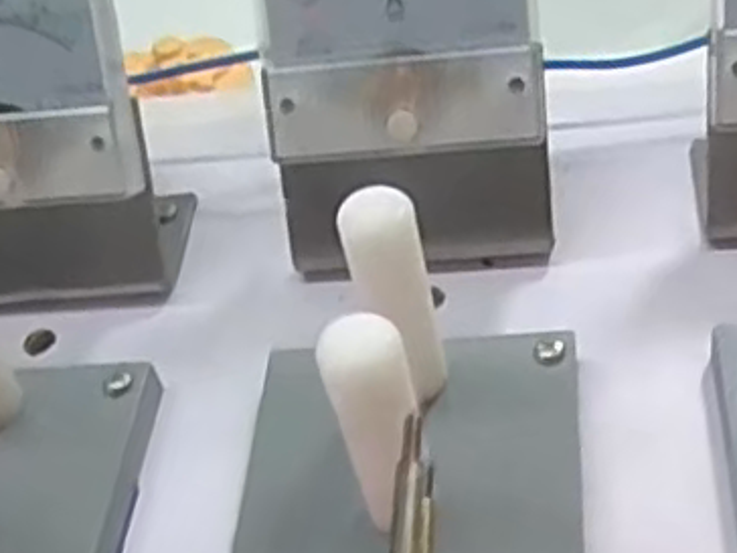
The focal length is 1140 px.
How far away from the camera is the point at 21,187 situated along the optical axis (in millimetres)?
276

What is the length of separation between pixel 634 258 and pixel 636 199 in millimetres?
21

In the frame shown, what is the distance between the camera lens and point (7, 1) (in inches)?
10.56

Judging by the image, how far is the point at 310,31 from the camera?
0.875 feet

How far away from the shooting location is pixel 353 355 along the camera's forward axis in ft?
0.61

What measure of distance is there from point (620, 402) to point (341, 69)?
9.9cm

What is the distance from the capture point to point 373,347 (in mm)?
188

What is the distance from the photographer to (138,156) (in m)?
0.28

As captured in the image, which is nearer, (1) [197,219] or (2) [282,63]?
(2) [282,63]

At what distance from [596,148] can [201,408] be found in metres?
0.12

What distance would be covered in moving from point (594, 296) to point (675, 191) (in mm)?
41

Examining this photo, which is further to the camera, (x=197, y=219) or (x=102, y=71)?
(x=197, y=219)

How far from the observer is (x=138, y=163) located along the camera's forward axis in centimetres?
27.6

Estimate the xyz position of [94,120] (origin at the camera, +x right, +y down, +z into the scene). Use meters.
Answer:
(-0.063, -0.036, 0.269)

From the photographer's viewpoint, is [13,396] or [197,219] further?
[197,219]

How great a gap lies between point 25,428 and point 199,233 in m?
0.07

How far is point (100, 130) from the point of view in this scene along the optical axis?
269mm

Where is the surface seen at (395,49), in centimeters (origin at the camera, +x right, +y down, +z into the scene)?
(0.6, -5.1, 26.2)

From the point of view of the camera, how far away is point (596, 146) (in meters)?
0.30

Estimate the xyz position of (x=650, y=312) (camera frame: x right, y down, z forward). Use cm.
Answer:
(6.5, 0.8, 25.8)

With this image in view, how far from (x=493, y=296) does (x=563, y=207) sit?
0.112ft
